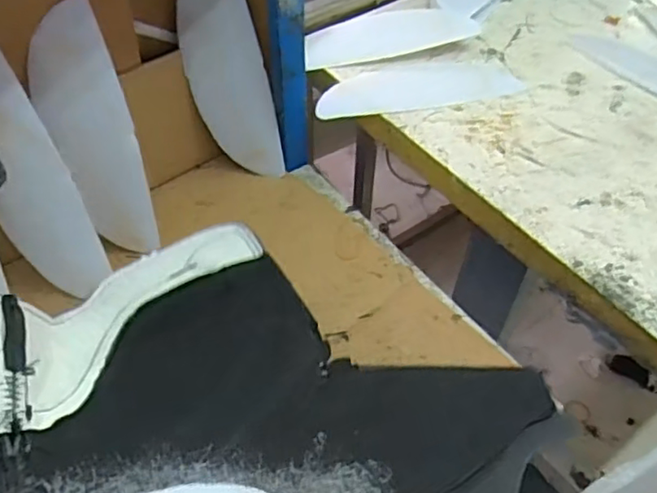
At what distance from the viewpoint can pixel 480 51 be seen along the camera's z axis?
73.0cm

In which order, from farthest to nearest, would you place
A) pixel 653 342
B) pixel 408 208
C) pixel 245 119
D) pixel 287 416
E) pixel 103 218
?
pixel 408 208 > pixel 245 119 > pixel 103 218 > pixel 653 342 > pixel 287 416

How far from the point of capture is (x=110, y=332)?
1.025ft

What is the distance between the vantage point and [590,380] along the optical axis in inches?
51.44

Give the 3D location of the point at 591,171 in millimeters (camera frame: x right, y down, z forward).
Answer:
(259, -74, 599)

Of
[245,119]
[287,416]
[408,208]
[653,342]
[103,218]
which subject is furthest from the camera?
[408,208]

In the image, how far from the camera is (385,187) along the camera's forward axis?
5.303ft

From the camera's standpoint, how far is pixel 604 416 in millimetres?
1278

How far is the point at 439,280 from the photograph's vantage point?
146.5cm

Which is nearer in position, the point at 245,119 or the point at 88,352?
the point at 88,352

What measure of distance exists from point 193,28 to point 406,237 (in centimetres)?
104.3

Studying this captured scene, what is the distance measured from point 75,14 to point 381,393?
0.400m

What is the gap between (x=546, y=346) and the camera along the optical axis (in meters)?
1.368

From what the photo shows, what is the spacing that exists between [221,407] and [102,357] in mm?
66

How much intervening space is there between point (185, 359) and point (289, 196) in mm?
374

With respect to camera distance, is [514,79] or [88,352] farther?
[514,79]

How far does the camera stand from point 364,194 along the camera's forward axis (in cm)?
105.7

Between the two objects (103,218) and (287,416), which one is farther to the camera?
(103,218)

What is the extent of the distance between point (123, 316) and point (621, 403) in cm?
119.7

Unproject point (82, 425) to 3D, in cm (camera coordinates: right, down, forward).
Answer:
(-10.7, 7.8, 27.4)

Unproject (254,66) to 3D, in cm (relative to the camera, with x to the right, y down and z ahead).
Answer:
(-7.3, -17.7, 61.0)

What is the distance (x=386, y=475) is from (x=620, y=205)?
42.9 cm

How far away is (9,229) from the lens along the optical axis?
0.549 m
